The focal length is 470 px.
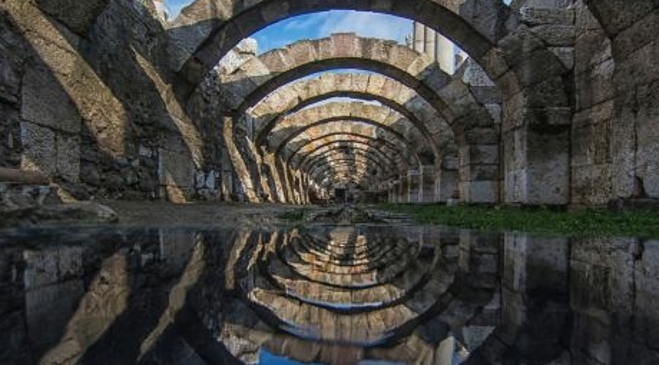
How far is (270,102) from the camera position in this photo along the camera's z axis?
1437 cm

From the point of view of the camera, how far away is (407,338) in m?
1.03

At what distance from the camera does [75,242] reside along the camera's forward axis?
2.25m

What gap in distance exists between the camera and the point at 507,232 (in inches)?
141

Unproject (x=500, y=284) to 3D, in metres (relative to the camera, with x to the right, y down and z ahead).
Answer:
(0.61, 0.36, 1.65)

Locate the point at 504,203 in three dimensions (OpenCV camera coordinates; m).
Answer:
(3.11, 0.39, 8.31)

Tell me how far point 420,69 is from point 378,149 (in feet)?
40.6

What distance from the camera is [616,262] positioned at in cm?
202

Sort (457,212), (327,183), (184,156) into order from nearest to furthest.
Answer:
(457,212) < (184,156) < (327,183)

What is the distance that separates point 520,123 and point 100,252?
672cm

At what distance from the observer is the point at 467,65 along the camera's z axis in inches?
492

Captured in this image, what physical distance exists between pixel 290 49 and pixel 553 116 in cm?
618

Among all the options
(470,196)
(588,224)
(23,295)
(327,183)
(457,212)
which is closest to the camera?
(23,295)

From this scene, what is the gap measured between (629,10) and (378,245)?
4.06m

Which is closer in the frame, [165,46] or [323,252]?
[323,252]

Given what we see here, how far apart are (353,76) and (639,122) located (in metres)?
9.63

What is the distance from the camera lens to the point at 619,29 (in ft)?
16.6

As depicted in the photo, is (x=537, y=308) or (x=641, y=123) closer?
(x=537, y=308)

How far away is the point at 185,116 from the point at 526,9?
5891 millimetres

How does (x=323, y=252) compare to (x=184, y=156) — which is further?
(x=184, y=156)

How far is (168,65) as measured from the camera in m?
7.62

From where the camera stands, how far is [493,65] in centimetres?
770

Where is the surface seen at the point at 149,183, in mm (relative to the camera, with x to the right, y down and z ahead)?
(-2716, 28, 7153)
